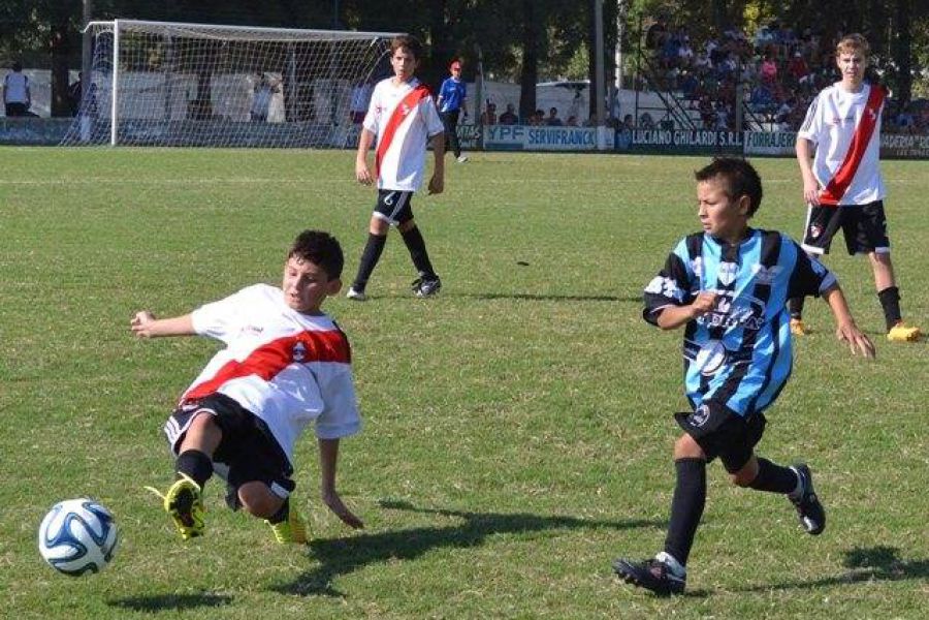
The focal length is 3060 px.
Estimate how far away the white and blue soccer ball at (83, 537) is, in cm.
911.7
